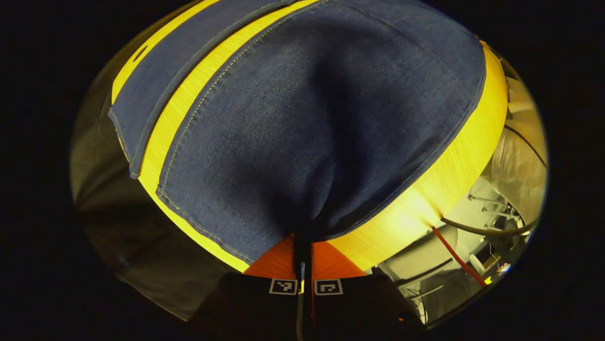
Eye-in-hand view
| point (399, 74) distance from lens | 0.08 meters |
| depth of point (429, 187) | 0.11 meters |
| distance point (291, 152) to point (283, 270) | 0.08 meters |
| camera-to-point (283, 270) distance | 0.07 meters |
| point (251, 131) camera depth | 0.10 meters |
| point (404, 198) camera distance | 0.11 meters |
